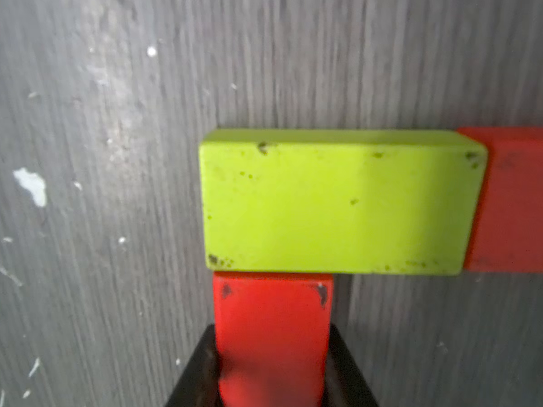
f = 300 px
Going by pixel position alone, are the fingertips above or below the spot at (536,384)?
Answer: above
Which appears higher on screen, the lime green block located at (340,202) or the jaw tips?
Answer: the lime green block located at (340,202)
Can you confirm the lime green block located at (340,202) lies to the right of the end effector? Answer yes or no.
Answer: yes
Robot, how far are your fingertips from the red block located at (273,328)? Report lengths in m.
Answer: approximately 0.026 m
